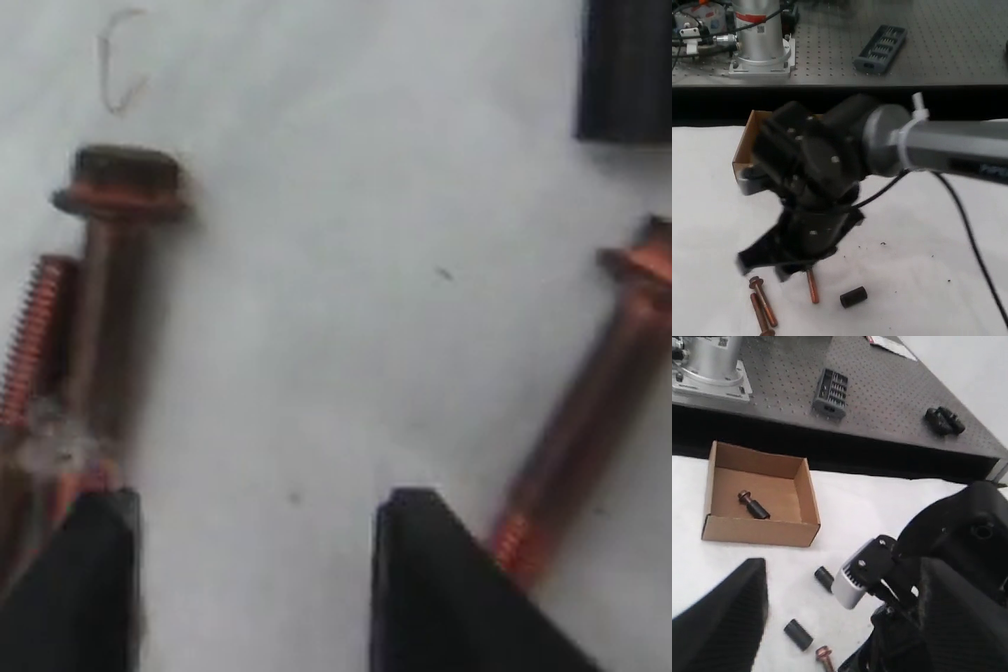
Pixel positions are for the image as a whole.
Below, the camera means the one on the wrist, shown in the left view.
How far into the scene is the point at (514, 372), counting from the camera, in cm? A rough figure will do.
17 cm

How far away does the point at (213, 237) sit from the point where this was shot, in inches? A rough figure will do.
7 in

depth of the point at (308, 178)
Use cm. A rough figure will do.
17 cm

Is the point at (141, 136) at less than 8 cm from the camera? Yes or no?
No

